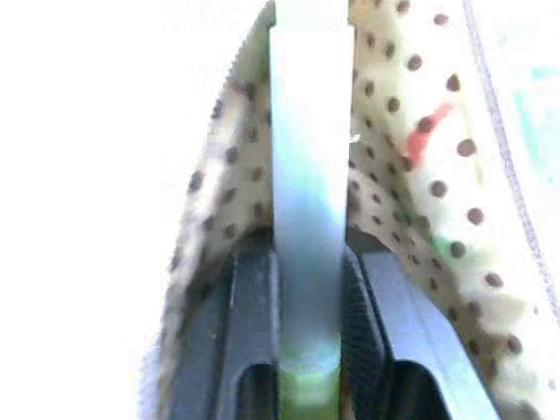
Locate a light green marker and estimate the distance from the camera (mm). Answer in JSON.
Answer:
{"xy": [310, 167], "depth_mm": 76}

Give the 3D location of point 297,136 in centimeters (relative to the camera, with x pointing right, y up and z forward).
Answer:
(0.3, 1.4, 7.4)

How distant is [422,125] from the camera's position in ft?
0.256

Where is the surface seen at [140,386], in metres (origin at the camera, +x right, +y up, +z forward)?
(-0.025, -0.032, 0.070)

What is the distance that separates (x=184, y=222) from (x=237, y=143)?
0.019m

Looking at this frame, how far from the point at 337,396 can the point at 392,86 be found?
0.072 meters

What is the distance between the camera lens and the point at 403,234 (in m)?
0.092

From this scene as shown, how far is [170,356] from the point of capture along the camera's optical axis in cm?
7.4

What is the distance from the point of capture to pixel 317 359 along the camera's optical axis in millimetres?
88

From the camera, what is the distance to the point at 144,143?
0.241 feet

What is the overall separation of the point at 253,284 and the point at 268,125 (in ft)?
0.112

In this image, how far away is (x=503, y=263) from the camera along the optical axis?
0.076 metres

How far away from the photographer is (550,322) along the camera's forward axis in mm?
76

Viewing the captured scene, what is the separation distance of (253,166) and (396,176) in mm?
32

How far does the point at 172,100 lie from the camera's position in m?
0.069
